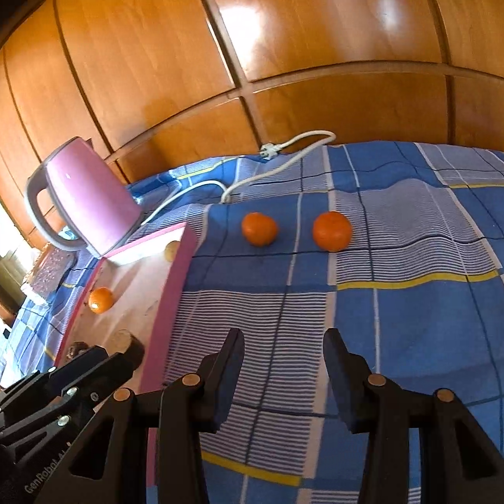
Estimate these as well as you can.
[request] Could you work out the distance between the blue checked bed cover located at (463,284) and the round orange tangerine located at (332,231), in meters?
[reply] Roughly 0.132 meters in a straight line.
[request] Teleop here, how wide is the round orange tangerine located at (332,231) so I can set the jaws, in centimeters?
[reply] I'd put it at 3.8 centimeters.
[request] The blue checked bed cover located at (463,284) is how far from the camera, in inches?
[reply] 6.4 inches or so.
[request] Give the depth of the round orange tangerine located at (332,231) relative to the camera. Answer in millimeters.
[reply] Maybe 217 millimeters.
